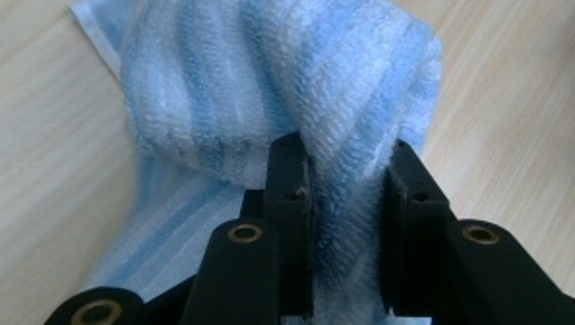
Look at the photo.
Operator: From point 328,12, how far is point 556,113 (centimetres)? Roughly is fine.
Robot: 22
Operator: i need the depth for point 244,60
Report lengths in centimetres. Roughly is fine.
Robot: 10
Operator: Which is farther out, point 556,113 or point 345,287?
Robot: point 556,113
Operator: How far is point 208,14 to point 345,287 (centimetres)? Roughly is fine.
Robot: 7
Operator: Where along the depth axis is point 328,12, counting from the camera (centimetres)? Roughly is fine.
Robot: 9
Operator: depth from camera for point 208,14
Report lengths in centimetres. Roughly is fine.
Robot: 10
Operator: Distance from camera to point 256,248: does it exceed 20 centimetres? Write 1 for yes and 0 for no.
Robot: 0
